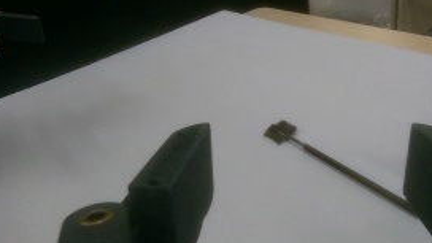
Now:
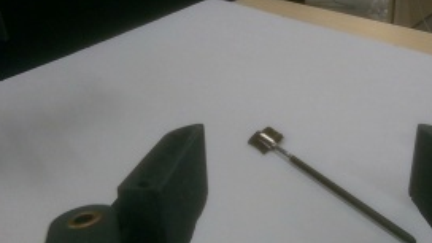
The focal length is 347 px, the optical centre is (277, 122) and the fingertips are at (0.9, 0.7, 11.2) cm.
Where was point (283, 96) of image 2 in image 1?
[295, 93]
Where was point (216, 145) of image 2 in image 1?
[232, 138]
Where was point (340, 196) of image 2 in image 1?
[353, 179]
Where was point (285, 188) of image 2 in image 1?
[299, 173]
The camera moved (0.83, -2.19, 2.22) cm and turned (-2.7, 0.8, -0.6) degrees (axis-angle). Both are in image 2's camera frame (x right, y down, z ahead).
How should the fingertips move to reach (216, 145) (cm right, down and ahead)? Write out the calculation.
Match in image 1: (232, 138)
Lens distortion: small
With the camera's turn undone = (232, 138) rotated by (2.7, -0.8, 0.6) degrees = (227, 121)
Disparity in y = 121 − 145 = -24 px
Pixels from centre = 121 − 122 = -1 px
Depth = (focal length × move down − pixels from centre × move ahead) / disparity = (347 × (-2.19) − (-1) × 2.22) / (-24) = (-759.93 − (-2.22)) / (-24) = -757.71 / (-24) = 31.6 cm
Right of the camera = (x − centre x) × depth / focal length = (216 − 277) × 31.6 / 347 = -5.6 cm
Down from the camera = (y − centre y) × depth / focal length = (145 − 122) × 31.6 / 347 = 2.1 cm
From the fingertips = (right, down, depth) − fingertips = (-5.6, 2.1, 31.6) − (0.9, 0.7, 11.2) = (-6.5, 1.4, 20.4) cm
Would closing now pinch that exact spot? no
